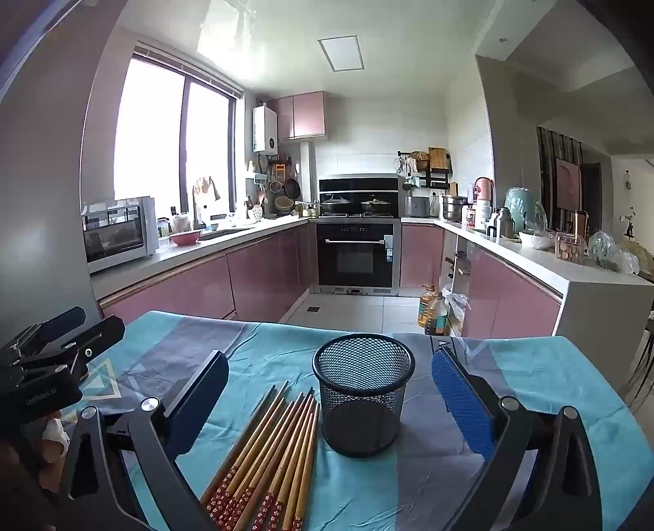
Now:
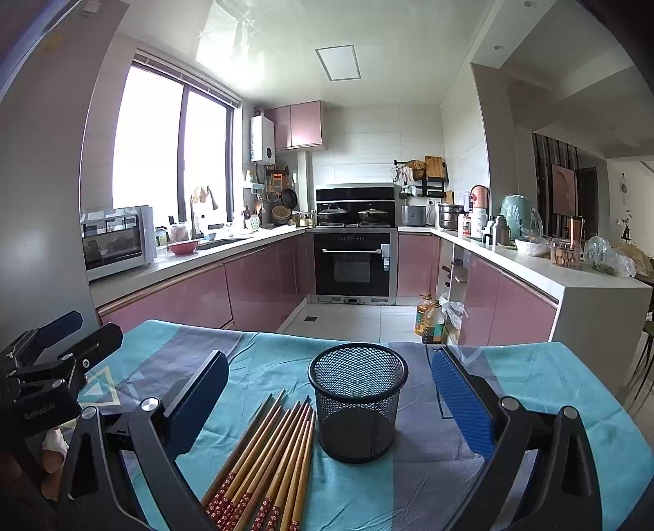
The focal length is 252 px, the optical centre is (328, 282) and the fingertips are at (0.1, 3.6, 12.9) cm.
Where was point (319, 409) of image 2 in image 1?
[323, 401]
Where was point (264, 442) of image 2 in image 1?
[267, 435]
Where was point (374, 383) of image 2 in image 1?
[379, 375]
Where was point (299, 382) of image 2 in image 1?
[303, 373]
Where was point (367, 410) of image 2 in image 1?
[373, 403]
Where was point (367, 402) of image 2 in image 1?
[372, 395]
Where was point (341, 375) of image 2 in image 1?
[346, 367]
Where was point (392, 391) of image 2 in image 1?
[398, 384]
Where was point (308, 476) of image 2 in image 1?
[312, 471]
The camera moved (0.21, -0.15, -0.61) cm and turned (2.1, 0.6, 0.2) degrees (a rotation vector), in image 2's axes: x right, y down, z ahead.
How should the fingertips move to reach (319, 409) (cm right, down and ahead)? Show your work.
In image 1: (323, 401)
Lens distortion: small
Without the rotation = (323, 401) rotated by (-2.1, -0.6, -0.2) degrees = (321, 413)
Disparity in y = 413 - 409 = 4 px, too small to triangulate
Depth by eye: about 20.3 cm
Right of the camera: about -0.8 cm
Down from the camera: about 11.2 cm
Offset = (right, down, depth) - fingertips = (-0.8, 11.2, 20.3) - (0.1, 3.6, 12.9) = (-0.9, 7.6, 7.4) cm
Would the fingertips close on that exact spot? no
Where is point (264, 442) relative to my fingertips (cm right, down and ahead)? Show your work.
In image 1: (267, 435)
Lens distortion: too large to triangulate
Depth by eye: about 22.2 cm
Right of the camera: about -6.8 cm
Down from the camera: about 16.9 cm
Offset = (right, down, depth) - fingertips = (-6.8, 16.9, 22.2) - (0.1, 3.6, 12.9) = (-6.9, 13.3, 9.3) cm
Would the fingertips close on that exact spot? no
